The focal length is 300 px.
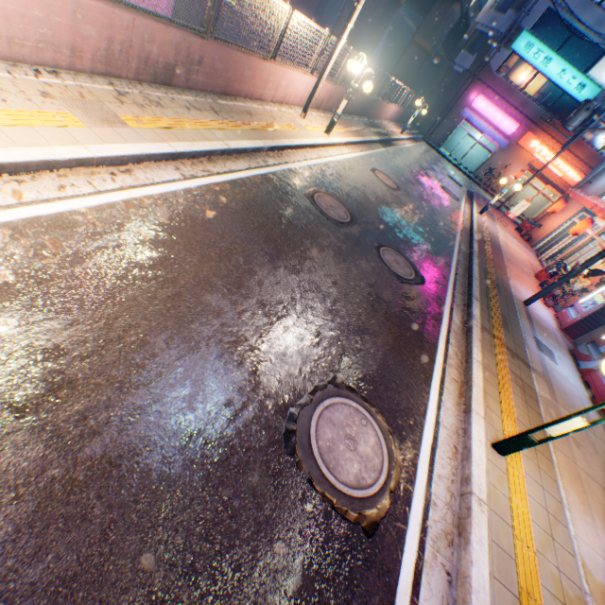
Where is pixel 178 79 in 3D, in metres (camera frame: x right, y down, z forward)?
(-2.62, -4.69, 6.38)

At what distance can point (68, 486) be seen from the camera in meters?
2.03

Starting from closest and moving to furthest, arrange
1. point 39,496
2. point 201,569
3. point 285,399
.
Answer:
point 39,496 < point 201,569 < point 285,399

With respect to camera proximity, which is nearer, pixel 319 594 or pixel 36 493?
pixel 36 493

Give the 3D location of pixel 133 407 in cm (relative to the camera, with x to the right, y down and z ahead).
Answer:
(-141, 88, 252)

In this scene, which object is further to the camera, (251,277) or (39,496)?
(251,277)

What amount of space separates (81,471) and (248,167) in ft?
19.3

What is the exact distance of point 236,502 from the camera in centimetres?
247

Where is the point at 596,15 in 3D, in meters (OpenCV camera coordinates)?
(21.70, -21.15, 22.30)

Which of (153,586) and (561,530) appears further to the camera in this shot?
(561,530)

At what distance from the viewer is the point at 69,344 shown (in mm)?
2574

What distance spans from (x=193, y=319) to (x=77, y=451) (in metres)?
1.54

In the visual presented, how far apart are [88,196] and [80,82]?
2.60 m

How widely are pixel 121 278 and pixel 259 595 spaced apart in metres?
3.05

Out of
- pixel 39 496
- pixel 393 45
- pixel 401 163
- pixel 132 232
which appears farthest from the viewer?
pixel 393 45

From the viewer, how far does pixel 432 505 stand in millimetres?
3404

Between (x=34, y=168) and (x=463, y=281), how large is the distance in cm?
953

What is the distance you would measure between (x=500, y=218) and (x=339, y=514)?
23333 millimetres

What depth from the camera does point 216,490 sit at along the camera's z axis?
8.04 feet

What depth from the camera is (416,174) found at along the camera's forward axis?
52.9 ft

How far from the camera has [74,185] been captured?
3676 millimetres

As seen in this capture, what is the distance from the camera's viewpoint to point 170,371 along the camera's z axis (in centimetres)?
286

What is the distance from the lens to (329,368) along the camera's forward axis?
3.95 meters
